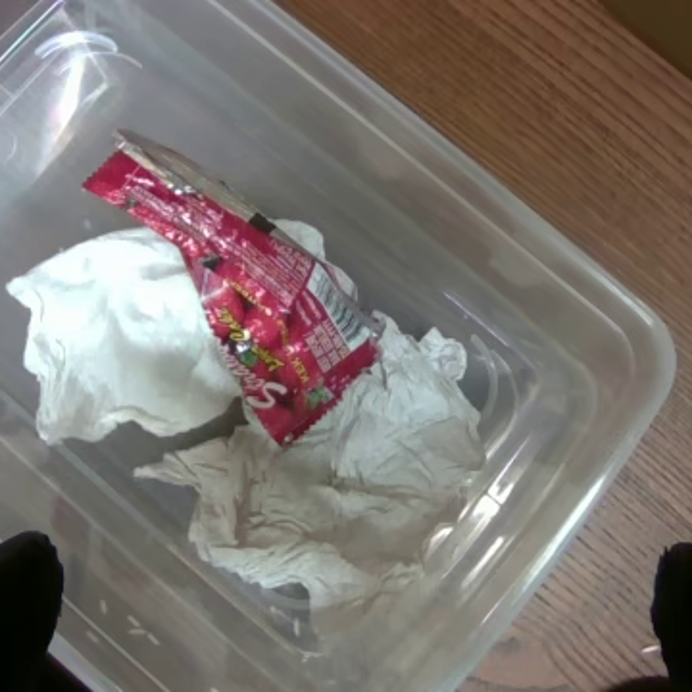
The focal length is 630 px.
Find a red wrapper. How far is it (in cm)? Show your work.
Position in the image: (291, 327)
Edges: (146, 143), (338, 400)
Apparent size = sqrt((338 - 146)^2 + (400 - 143)^2) = 321 px
Physical size ≈ 12.5 cm
Distance = focal length * physical size / apparent size = 630 * 12.5 / 321 = 24.5 cm
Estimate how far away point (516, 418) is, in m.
0.28
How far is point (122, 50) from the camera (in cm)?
30.1
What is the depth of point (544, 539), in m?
0.18
